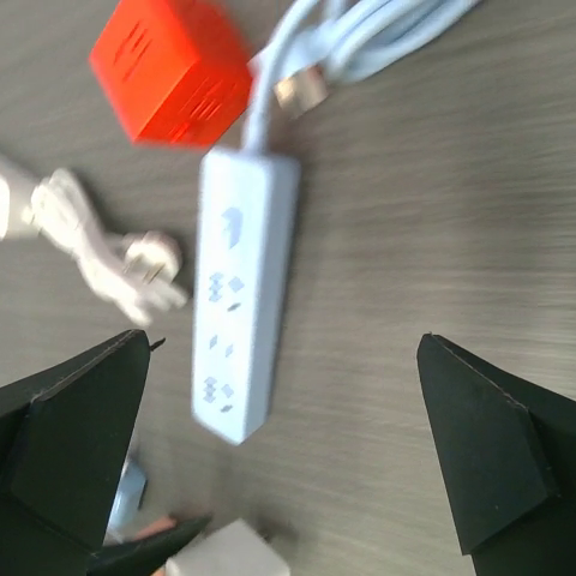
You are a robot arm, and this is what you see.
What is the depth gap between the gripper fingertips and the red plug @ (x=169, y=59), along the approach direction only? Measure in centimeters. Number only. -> 14.7
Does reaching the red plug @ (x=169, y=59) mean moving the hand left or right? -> left
